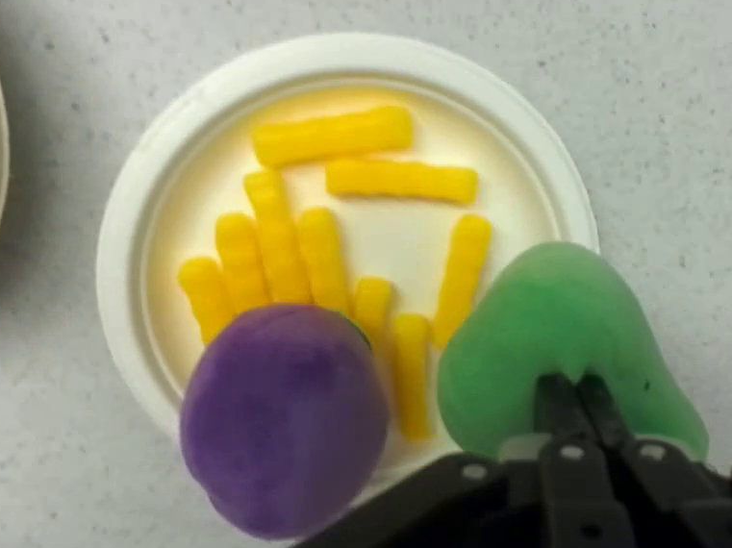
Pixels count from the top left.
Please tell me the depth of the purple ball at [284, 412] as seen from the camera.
20.7 cm
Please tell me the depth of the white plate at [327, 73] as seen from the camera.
22.1 cm
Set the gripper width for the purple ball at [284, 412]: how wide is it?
6.6 cm
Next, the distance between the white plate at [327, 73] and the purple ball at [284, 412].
10.6 cm
